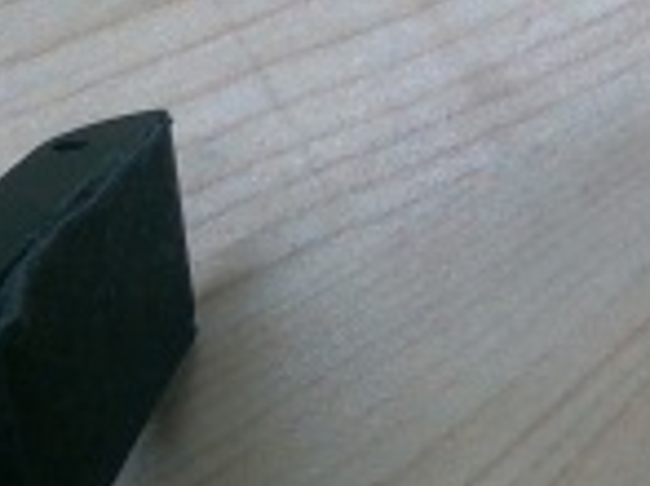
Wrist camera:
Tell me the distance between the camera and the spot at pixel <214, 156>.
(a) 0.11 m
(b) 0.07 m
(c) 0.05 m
(a) 0.11 m
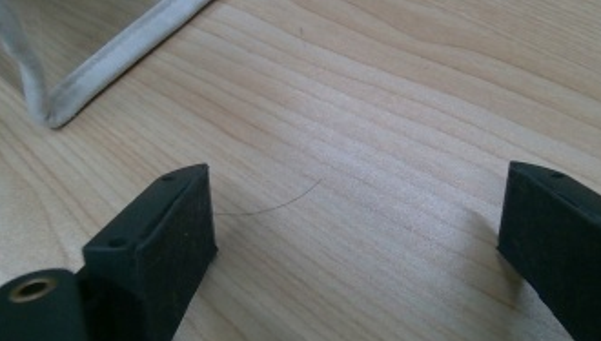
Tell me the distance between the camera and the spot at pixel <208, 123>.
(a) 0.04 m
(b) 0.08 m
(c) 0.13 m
(c) 0.13 m
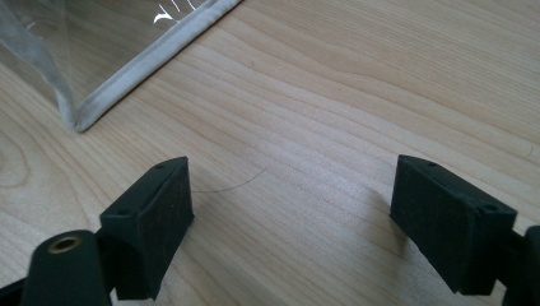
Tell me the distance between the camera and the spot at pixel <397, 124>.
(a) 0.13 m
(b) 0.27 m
(a) 0.13 m
